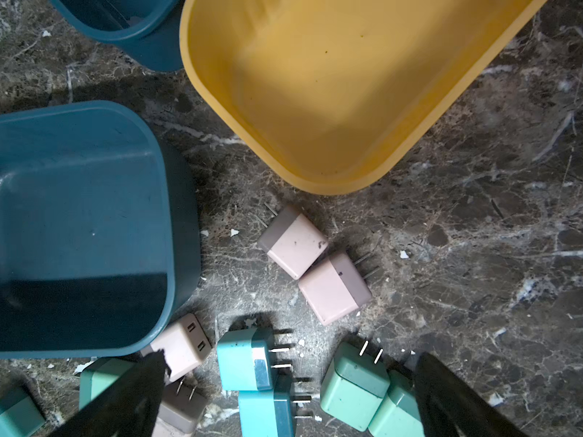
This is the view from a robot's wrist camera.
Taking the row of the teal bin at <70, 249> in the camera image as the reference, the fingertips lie below it.
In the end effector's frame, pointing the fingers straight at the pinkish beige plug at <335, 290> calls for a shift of 4 centimetres right and 4 centimetres down.
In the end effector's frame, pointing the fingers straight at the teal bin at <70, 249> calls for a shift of 22 centimetres left and 4 centimetres down.
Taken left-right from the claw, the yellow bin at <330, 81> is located 4 centimetres right.
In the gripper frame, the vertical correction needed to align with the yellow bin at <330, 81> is 9 centimetres up.
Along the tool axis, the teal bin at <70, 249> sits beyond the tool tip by 14 centimetres.
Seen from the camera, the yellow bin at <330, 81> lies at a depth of 21 centimetres.
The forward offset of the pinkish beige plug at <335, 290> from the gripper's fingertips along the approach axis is 8 centimetres.
